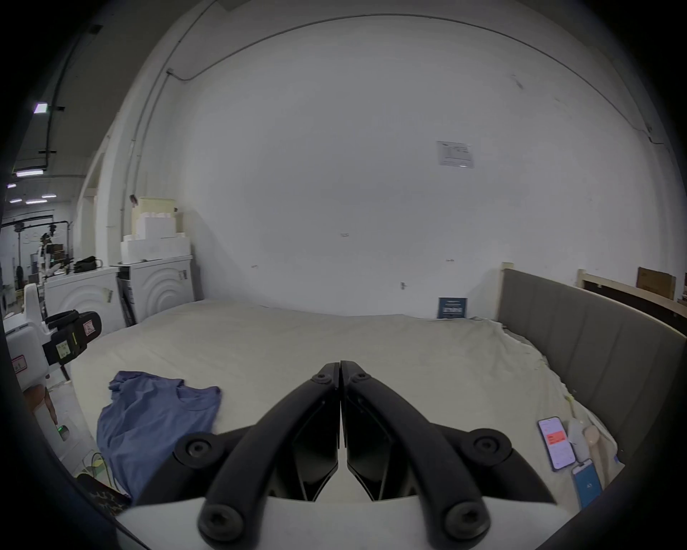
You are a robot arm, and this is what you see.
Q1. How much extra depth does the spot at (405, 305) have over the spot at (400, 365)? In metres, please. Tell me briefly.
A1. Around 0.504 metres deeper.

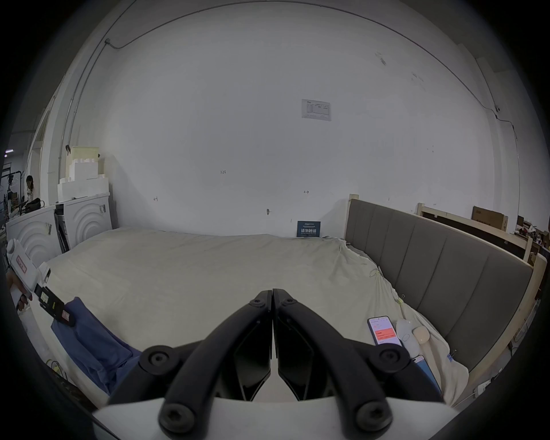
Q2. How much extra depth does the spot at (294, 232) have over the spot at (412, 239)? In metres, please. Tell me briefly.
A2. Around 0.763 metres deeper.

